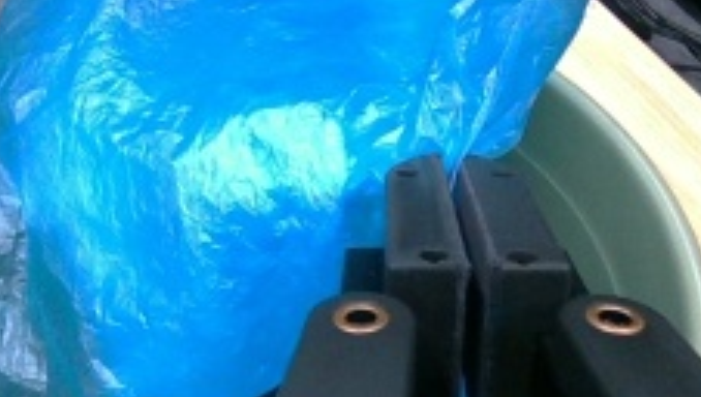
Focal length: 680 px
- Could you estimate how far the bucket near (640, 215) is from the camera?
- Around 18.7 centimeters.
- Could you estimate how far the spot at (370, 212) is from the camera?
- Around 13.2 centimeters.
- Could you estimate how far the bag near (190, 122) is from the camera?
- Around 14.8 centimeters.
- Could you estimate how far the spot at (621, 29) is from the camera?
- Around 58.1 centimeters.
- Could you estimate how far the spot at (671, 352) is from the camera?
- Around 6.5 centimeters.
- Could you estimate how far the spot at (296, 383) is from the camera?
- Around 6.3 centimeters.
